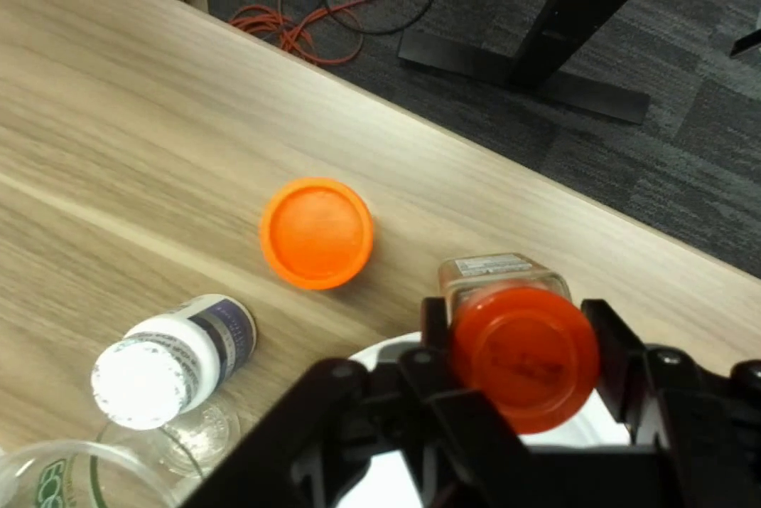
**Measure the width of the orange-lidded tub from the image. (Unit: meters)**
0.052 m.

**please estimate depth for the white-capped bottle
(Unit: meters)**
0.218 m.

